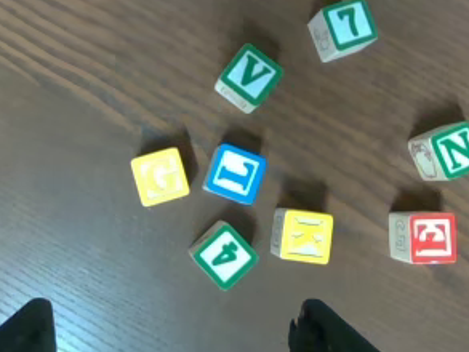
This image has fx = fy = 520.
(1) Which half of the photo should I crop off to remove the yellow cube seen at column 160, row 180, right or left?
Solution: left
(2) If this picture were projected onto a translucent screen, which side would the yellow cube seen at column 160, row 180 be on for someone watching from behind it: right or left?
Solution: right
